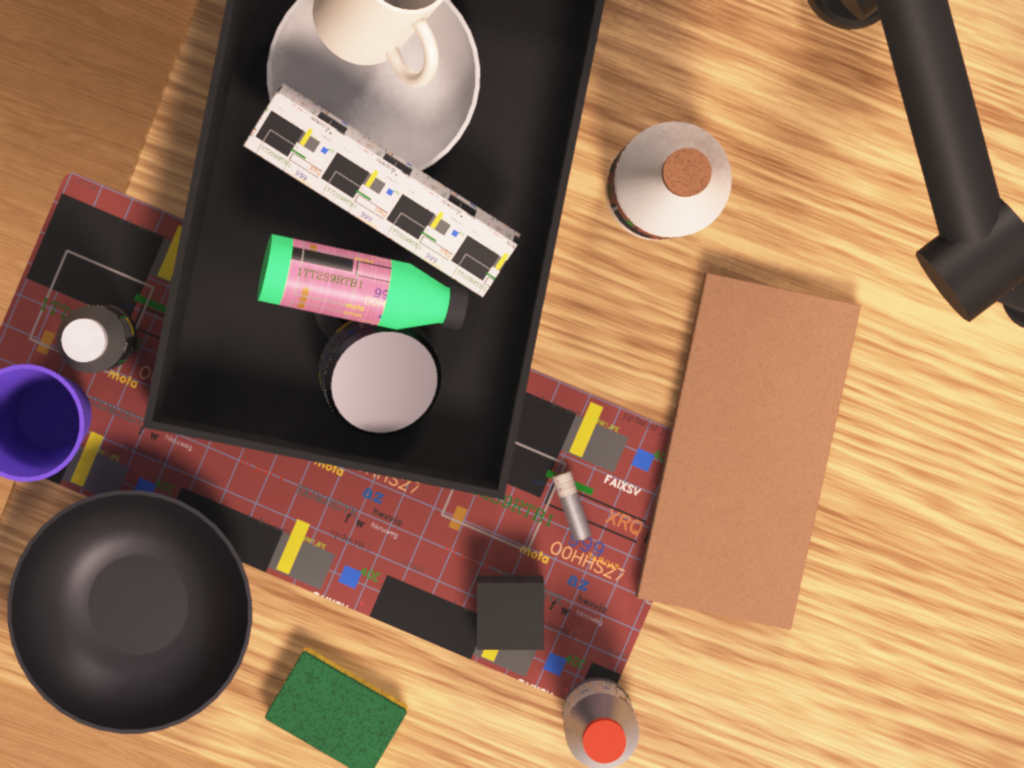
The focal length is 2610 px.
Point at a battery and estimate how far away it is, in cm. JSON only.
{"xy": [572, 505], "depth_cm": 190.7}
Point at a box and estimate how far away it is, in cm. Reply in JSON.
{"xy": [382, 190], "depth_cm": 183.1}
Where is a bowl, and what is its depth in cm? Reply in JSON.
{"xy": [129, 612], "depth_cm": 191.8}
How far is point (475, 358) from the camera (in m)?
1.91
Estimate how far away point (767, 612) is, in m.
1.90
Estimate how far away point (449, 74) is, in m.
1.89
